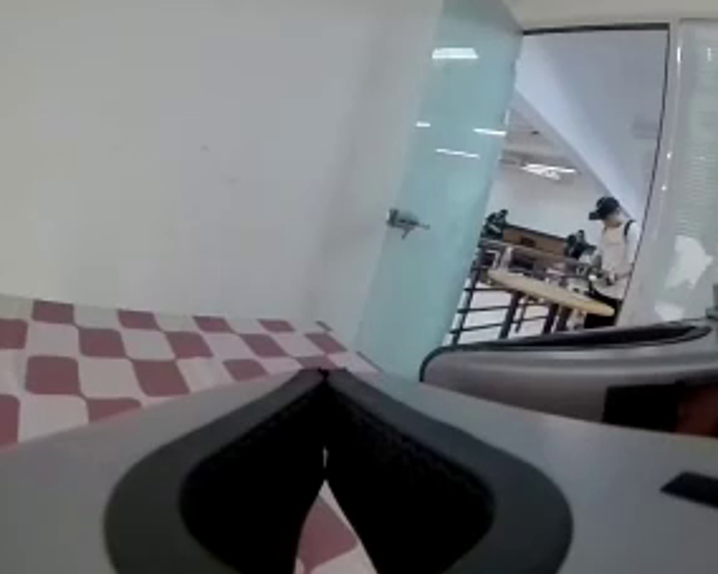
Q: Give the 3D distance separating point <570, 79> and point <122, 142>. (Unit: cm) Just the number.
A: 315.1
Q: For this image, determine the depth of point <158, 421>. (Unit: cm) Just the number.
A: 7.8
Q: Which has the lower depth value, point <122, 142> or point <620, 16>?
A: point <122, 142>
Q: distance point <158, 421> and point <259, 51>
(Unit: cm) Just the number.
A: 129.0
Q: Quick one: depth of point <259, 51>? (Unit: cm) Just the number.
A: 105.7
Q: Looking at this photo, is point <570, 79> or point <481, 195> farther from where the picture was taken?
A: point <570, 79>
